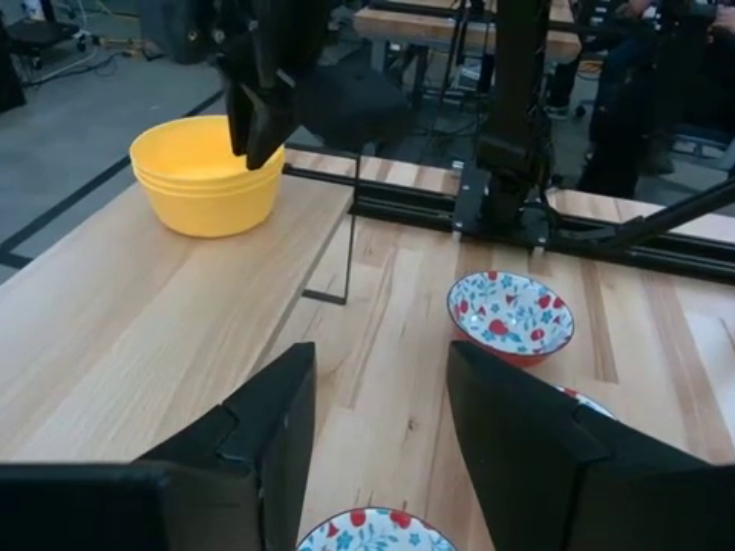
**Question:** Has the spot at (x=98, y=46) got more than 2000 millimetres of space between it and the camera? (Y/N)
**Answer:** Y

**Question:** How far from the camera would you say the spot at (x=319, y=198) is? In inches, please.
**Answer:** 17.8 inches

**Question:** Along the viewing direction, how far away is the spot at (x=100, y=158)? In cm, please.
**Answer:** 249.0 centimetres

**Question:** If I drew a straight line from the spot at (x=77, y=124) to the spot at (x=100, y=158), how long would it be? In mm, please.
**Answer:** 510 millimetres

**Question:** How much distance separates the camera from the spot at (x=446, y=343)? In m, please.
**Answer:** 0.525 metres

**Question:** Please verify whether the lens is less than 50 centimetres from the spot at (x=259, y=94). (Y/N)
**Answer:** Y

